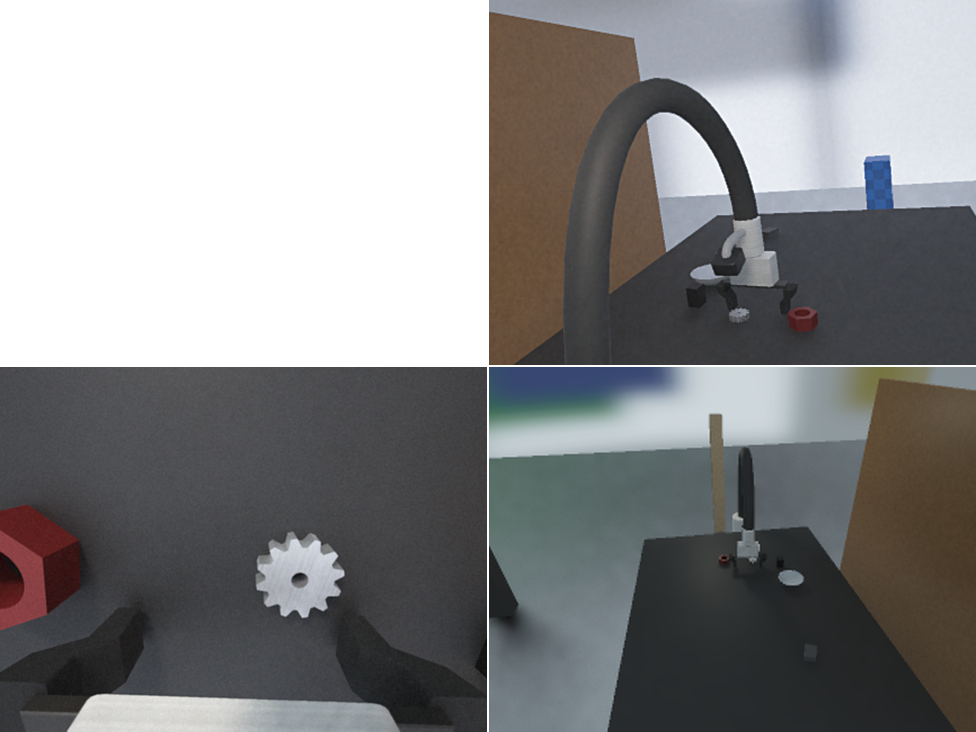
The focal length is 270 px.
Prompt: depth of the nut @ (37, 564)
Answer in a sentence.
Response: The depth is 90 millimetres.

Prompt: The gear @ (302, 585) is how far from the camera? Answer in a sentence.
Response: I'd say 104 millimetres.

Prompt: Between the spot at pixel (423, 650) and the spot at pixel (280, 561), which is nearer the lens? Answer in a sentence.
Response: That's the spot at pixel (280, 561).

